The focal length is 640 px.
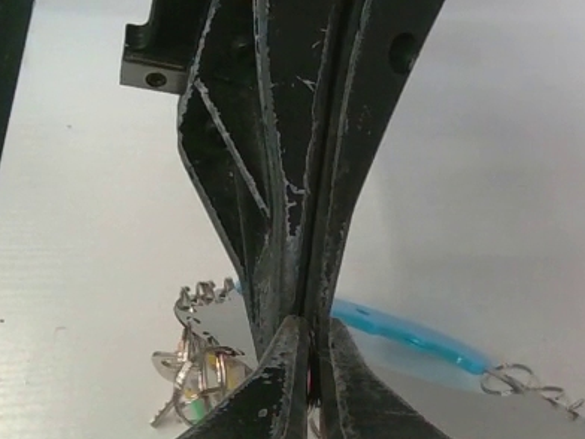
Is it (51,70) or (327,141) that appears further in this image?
(51,70)

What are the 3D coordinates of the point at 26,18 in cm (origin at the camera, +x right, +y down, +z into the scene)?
(-16.3, -12.3, 40.8)

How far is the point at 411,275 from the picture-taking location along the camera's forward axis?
1.007 feet

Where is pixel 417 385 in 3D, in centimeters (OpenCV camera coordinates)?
(5.5, 7.3, 27.4)

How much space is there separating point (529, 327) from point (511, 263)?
1.40 inches

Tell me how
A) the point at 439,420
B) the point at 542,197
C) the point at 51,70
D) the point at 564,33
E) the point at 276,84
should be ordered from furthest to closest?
the point at 564,33, the point at 51,70, the point at 542,197, the point at 439,420, the point at 276,84

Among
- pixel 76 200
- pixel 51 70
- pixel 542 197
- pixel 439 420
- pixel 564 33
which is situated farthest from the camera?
pixel 564 33

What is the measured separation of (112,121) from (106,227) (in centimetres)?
6.9

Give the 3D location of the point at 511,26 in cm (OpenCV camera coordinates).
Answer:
(14.6, -12.8, 42.6)

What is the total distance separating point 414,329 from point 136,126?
7.18 inches

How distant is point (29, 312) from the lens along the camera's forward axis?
284mm

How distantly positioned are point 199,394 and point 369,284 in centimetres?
9.4

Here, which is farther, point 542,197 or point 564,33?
point 564,33

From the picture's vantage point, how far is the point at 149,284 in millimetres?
296

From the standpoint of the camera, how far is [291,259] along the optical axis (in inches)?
5.92

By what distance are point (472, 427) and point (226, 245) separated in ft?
0.491

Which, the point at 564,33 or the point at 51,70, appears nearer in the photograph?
the point at 51,70

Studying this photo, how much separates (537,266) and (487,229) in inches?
1.24

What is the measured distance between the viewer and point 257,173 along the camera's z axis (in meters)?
0.166

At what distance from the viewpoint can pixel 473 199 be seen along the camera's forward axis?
33.7cm

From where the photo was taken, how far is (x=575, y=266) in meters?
0.316

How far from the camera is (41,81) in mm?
366

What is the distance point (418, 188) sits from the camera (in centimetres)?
33.8
